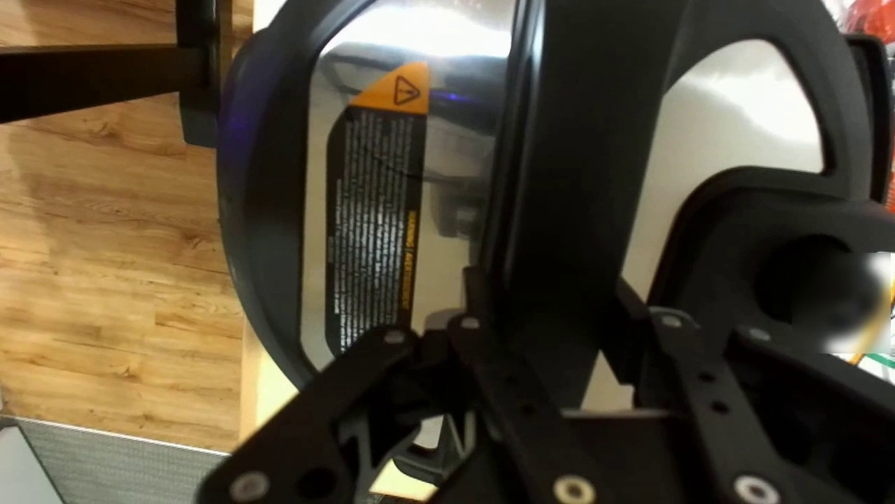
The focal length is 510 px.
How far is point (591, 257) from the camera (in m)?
0.141
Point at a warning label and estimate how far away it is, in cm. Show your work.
Location: (377, 135)
Edge pixels: (326, 204), (419, 211)
Size in the image = √((419 - 326)² + (211 - 204)²) = 93 px
Real size ≈ 3.5 cm
Depth = focal length × real size / size in the image = 510 × 3.5 / 93 = 19.2 cm
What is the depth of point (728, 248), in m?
0.174
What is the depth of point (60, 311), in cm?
147.9
